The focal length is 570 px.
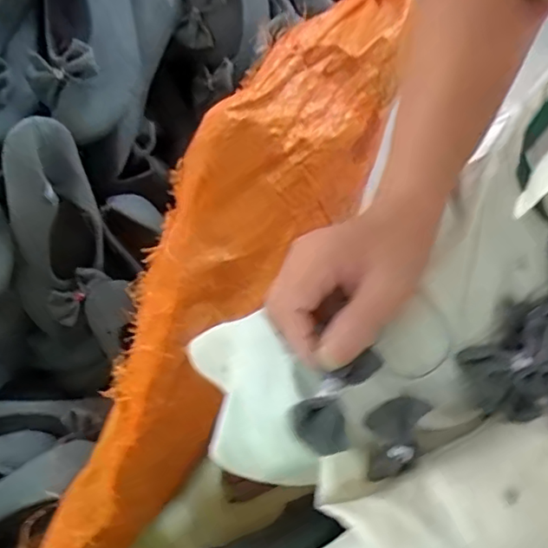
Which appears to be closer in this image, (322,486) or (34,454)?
(322,486)

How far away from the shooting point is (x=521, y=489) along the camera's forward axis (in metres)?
0.33

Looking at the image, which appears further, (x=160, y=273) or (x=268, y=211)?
(x=268, y=211)

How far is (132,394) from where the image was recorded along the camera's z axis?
51.3cm

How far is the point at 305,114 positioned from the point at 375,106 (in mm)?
98

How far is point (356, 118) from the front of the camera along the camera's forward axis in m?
0.67

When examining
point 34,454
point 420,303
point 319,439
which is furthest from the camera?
point 34,454

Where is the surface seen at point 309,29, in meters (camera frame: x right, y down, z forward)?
(0.038, -0.245, 0.631)

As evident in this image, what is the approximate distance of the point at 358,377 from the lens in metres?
0.33

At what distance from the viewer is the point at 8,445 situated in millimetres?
641

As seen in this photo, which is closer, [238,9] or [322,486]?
[322,486]

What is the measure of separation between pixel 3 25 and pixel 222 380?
1.447 feet

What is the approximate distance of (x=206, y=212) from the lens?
22.59 inches

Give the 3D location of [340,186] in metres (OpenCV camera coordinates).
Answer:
(0.080, -0.101, 0.703)

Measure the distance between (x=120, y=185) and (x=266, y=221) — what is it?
212mm

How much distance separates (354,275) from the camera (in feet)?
1.10

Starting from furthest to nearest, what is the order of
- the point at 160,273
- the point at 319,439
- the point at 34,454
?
the point at 34,454, the point at 160,273, the point at 319,439

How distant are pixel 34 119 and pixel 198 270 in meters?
0.21

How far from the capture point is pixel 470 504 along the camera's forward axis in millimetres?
336

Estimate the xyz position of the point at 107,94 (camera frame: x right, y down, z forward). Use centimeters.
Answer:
(-16.6, -17.6, 62.5)

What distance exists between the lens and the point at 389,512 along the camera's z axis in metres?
0.36

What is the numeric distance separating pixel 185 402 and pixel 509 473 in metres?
0.35

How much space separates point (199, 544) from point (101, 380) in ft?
0.85
